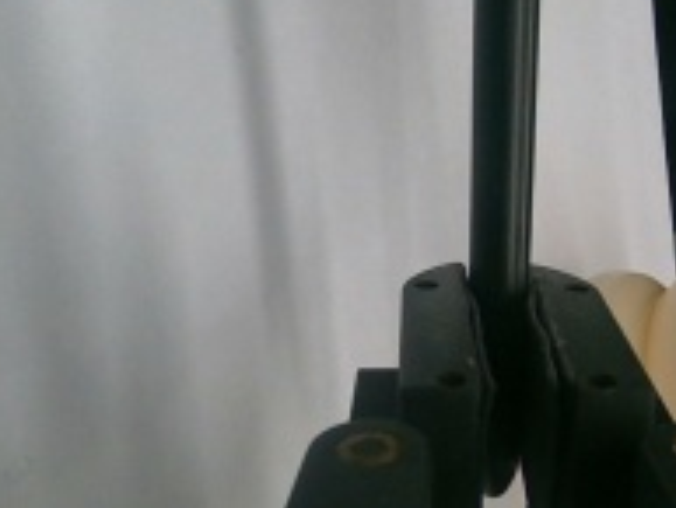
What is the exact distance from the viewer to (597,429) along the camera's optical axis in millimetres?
74

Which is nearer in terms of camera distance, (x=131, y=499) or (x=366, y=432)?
(x=366, y=432)

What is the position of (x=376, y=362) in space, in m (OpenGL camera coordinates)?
(0.008, -0.022, -0.152)

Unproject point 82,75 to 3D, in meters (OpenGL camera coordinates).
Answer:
(-0.032, 0.022, -0.104)

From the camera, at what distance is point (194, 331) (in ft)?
0.38

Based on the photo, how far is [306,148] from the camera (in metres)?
0.14

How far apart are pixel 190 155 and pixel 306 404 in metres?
0.05

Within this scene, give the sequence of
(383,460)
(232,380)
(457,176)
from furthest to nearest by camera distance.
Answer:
(457,176) → (232,380) → (383,460)

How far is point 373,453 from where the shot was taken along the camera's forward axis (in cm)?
7.0

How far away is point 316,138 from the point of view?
14.3 cm

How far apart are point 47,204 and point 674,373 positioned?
0.15m

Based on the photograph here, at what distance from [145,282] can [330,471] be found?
0.05m

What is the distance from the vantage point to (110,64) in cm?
10.7

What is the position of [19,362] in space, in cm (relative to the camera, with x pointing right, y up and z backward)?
(-3.6, -1.3, -9.2)

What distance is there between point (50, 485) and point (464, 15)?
15.4cm

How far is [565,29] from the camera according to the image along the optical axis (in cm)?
27.1

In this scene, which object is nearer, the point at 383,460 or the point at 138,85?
the point at 383,460

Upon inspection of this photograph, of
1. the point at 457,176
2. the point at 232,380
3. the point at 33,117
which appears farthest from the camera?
the point at 457,176

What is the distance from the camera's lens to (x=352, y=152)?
152mm

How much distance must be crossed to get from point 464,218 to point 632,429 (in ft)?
0.39

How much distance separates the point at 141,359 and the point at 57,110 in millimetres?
33

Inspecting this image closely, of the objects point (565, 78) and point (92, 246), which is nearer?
point (92, 246)

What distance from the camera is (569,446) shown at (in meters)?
0.08
